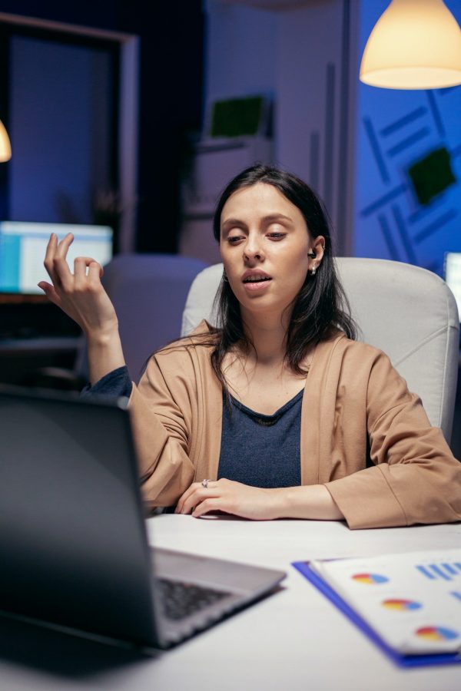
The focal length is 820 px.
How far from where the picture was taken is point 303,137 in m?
4.10

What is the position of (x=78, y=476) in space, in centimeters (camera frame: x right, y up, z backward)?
(-12, -10, -65)

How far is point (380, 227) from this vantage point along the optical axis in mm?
3926

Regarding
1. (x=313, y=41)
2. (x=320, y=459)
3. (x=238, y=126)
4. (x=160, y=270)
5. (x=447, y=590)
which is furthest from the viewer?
(x=238, y=126)

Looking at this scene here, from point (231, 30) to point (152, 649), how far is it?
16.3 ft

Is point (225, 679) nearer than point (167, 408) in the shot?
Yes

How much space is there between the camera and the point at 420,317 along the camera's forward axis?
1655 millimetres

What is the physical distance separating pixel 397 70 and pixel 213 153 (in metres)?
2.76

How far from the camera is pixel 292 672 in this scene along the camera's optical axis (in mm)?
668

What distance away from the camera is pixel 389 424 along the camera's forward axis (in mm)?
1416

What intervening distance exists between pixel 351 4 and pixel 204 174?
1.48 metres

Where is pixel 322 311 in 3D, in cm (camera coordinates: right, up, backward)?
(19, 7, -165)

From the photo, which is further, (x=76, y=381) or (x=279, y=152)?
(x=279, y=152)

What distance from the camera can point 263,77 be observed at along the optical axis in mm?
4949

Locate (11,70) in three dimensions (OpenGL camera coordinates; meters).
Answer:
(-1.41, 1.77, -5.28)

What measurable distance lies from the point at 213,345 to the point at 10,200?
3.88 m

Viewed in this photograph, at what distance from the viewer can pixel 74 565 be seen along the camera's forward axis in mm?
680

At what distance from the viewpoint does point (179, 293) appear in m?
2.91

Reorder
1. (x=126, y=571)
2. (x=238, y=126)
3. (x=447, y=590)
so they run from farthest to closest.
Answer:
1. (x=238, y=126)
2. (x=447, y=590)
3. (x=126, y=571)

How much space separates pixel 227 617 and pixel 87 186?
497 centimetres

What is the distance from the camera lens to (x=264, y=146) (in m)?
4.59

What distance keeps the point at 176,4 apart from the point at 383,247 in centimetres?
226

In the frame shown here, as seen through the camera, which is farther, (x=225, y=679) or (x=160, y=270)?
(x=160, y=270)
